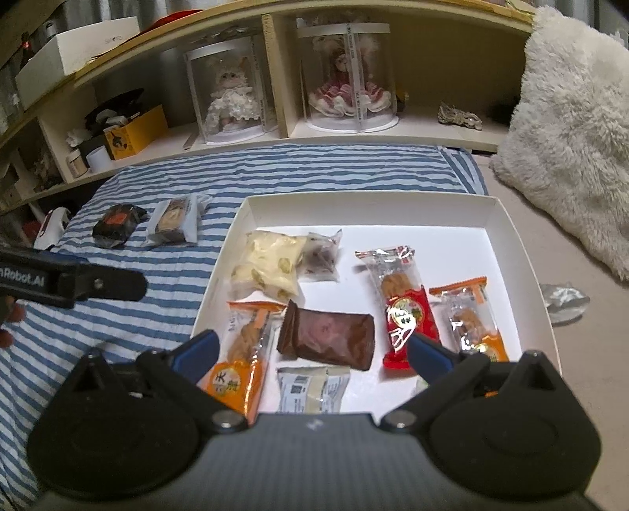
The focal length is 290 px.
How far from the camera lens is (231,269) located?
12.48 inches

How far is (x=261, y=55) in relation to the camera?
1.508ft

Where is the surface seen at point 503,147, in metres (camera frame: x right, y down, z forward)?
(0.336, -0.212, 0.409)

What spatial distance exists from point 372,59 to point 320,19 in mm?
124

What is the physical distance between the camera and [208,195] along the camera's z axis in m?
0.405

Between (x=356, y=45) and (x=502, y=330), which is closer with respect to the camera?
(x=502, y=330)

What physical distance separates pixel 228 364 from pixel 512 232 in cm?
32.9

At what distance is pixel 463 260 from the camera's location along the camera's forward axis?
1.041ft

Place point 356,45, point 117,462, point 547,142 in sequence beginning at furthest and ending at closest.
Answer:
point 356,45
point 547,142
point 117,462

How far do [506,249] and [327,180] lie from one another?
0.274m

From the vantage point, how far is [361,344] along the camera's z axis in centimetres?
26.4

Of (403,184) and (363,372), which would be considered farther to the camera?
(403,184)

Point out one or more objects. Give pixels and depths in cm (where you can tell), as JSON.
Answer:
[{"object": "crumpled clear wrapper", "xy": [563, 300]}, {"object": "white box", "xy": [236, 232], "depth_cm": 33.6}, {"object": "orange circle", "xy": [118, 220], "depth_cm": 38.5}, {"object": "clear-wrapped biscuit", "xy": [175, 222]}]

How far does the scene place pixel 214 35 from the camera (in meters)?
0.430

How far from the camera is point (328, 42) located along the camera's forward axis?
1.515 feet

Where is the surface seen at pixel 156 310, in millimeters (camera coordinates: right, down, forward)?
(-192, 53, 313)

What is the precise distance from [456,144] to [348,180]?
26.1cm

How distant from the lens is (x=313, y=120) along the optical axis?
56.6 centimetres
